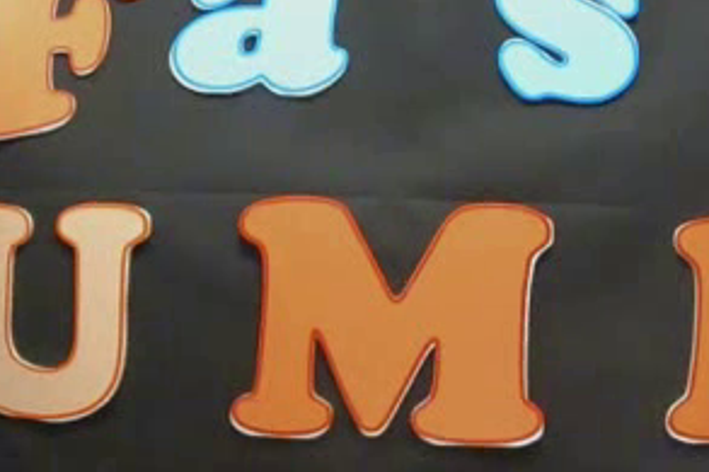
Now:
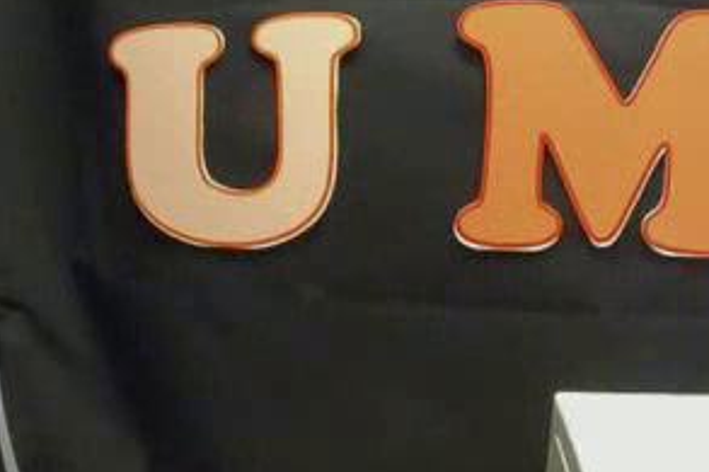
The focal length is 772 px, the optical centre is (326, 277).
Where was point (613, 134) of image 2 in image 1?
[383, 330]
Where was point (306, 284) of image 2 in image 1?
[100, 457]
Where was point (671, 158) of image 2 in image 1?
[440, 353]
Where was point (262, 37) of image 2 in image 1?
[65, 224]
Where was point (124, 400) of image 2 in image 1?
out of view
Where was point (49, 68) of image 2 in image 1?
out of view
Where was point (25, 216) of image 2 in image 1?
out of view
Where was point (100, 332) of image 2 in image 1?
out of view
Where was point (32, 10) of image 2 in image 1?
out of view
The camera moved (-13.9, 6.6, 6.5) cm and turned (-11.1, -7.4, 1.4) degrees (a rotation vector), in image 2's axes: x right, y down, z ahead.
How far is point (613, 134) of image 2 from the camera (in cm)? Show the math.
Same point in image 1: (383, 330)
Lens distortion: too large to triangulate
Depth by eye ≈ 80.4 cm
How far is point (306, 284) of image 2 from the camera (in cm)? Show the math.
Same point in image 1: (100, 457)
Lens distortion: too large to triangulate
Depth by eye ≈ 91.6 cm
